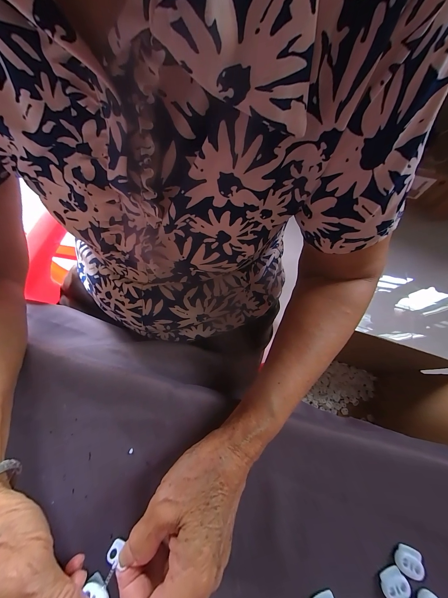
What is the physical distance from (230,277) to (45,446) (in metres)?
0.26

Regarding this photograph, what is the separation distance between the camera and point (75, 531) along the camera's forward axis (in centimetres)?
18.6

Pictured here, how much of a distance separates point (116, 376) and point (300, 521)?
0.22 meters

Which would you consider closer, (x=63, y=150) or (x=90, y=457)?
(x=63, y=150)

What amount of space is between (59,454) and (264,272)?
1.025 feet

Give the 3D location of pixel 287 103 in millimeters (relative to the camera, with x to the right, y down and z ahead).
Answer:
(34, -104, 114)

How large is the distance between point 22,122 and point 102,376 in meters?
0.22

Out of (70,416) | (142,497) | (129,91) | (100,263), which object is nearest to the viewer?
(129,91)

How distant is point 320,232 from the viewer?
0.660 ft

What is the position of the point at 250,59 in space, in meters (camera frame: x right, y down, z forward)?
(0.013, -0.117, 0.104)

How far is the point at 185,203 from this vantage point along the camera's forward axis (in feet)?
0.52

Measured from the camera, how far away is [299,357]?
20.6cm

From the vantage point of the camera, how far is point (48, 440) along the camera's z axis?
210 millimetres

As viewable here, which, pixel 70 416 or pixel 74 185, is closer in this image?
pixel 74 185

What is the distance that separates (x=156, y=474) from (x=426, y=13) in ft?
1.13

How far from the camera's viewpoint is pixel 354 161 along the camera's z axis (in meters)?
0.14

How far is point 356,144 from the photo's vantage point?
0.14 m

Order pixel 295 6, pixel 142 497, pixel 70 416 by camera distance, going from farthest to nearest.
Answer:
1. pixel 70 416
2. pixel 142 497
3. pixel 295 6

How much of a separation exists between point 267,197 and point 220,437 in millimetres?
199

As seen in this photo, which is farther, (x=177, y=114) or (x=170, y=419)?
(x=170, y=419)

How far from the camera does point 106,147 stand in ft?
0.48

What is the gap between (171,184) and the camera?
0.16 metres

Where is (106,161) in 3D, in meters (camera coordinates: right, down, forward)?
(-0.083, -0.098, 0.151)
